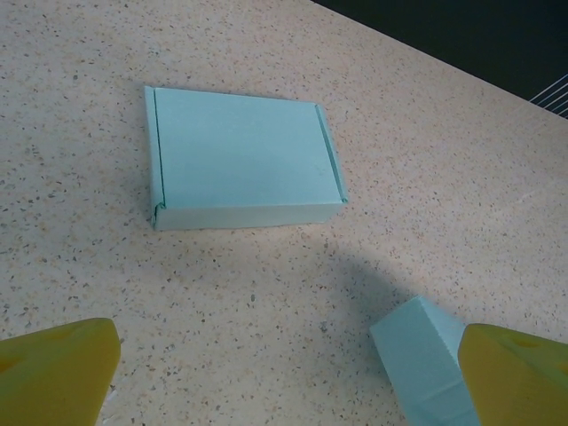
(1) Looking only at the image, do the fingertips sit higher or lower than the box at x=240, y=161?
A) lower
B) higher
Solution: A) lower
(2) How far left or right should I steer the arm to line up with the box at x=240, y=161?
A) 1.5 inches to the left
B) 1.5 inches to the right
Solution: A) 1.5 inches to the left
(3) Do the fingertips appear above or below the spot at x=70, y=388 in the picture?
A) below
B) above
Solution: B) above
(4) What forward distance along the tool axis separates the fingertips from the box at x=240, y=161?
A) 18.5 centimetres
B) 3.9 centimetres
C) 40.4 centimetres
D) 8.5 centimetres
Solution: A) 18.5 centimetres
